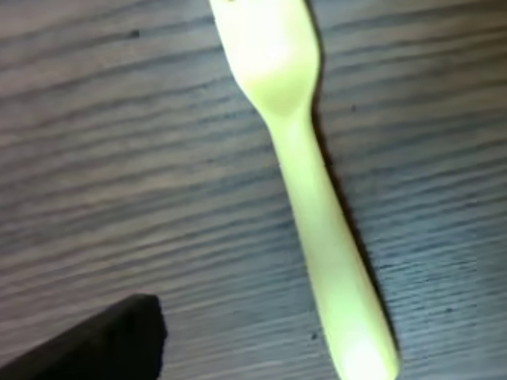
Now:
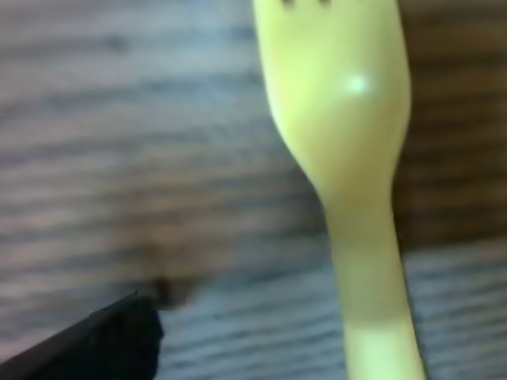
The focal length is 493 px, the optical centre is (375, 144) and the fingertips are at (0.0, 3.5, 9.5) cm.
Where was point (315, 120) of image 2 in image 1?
[258, 72]
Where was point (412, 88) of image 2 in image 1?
[318, 47]
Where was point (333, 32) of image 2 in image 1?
[262, 16]
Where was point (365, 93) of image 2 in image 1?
[287, 53]
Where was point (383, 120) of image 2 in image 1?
[302, 68]
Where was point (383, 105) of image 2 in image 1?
[300, 59]
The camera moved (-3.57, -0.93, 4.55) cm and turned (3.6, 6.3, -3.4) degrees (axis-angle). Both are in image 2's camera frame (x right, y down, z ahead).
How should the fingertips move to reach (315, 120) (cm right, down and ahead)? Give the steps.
In image 1: (258, 72)
Lens distortion: small
With the camera's turn undone = (258, 72) rotated by (-3.6, -6.3, 3.4) degrees = (204, 93)
Parallax in x = 204 − 315 = -111 px
Pixels from centre = 204 − 375 = -171 px
Depth = (focal length × move right − pixels from centre × move ahead) / parallax = (493 × (-3.57) − (-171) × 4.55) / (-111) = (-1760.01 − (-778.05)) / (-111) = -981.96 / (-111) = 8.8 cm
Right of the camera = (x − centre x) × depth / focal length = (315 − 375) × 8.8 / 493 = -1.1 cm
Down from the camera = (y − centre y) × depth / focal length = (120 − 144) × 8.8 / 493 = -0.4 cm
Offset = (right, down, depth) − fingertips = (-1.1, -0.4, 8.8) − (0.0, 3.5, 9.5) = (-1.1, -3.9, -0.7) cm
Would the fingertips close on that exact spot? no
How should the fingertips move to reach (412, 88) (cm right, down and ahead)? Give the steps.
In image 1: (318, 47)
Lens distortion: small
With the camera's turn undone = (318, 47) rotated by (-3.6, -6.3, 3.4) degrees = (268, 73)
Parallax in x = 268 − 412 = -144 px
Pixels from centre = 268 − 375 = -107 px
Depth = (focal length × move right − pixels from centre × move ahead) / parallax = (493 × (-3.57) − (-107) × 4.55) / (-144) = (-1760.01 − (-486.85)) / (-144) = -1273.16 / (-144) = 8.8 cm
Right of the camera = (x − centre x) × depth / focal length = (412 − 375) × 8.8 / 493 = 0.7 cm
Down from the camera = (y − centre y) × depth / focal length = (88 − 144) × 8.8 / 493 = -1.0 cm
Offset = (right, down, depth) − fingertips = (0.7, -1.0, 8.8) − (0.0, 3.5, 9.5) = (0.7, -4.5, -0.7) cm
Would the fingertips close on that exact spot? no
